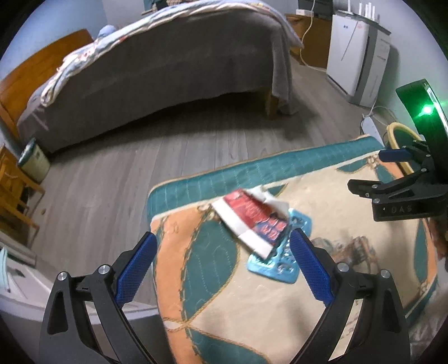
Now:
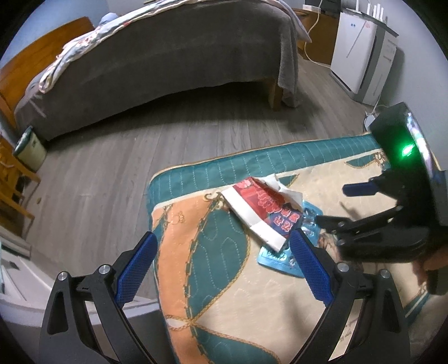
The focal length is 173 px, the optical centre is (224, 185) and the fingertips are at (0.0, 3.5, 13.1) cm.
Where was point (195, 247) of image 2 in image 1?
[189, 255]
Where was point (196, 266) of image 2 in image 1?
[190, 272]
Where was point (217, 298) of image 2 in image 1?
[210, 301]
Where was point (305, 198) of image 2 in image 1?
[294, 206]
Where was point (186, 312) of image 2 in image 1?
[181, 314]
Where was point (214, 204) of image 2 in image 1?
[206, 215]
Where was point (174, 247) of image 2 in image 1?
[170, 255]
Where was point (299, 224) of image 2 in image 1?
[287, 232]
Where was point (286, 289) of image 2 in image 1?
[275, 294]
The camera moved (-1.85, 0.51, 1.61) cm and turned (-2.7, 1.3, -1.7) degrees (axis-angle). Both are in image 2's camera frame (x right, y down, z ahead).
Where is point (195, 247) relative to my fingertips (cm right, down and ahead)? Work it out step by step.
Same point in image 1: (189, 255)
Lens distortion: too large to triangulate
Depth by eye ≈ 20.3 cm
Right of the camera ≈ -3.5 cm
Down from the camera ≈ 7.8 cm
Offset = (right, down, depth) - fingertips = (-3.5, 7.8, 20.3) - (0.0, 3.5, 13.1) = (-3.5, 4.3, 7.2) cm
Would the fingertips close on that exact spot? no
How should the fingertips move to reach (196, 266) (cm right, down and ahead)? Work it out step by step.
Same point in image 1: (190, 272)
Lens distortion: too large to triangulate
Depth by eye ≈ 19.1 cm
Right of the camera ≈ -3.4 cm
Down from the camera ≈ 9.9 cm
Offset = (right, down, depth) - fingertips = (-3.4, 9.9, 19.1) - (0.0, 3.5, 13.1) = (-3.4, 6.4, 6.0) cm
Would the fingertips close on that exact spot? no
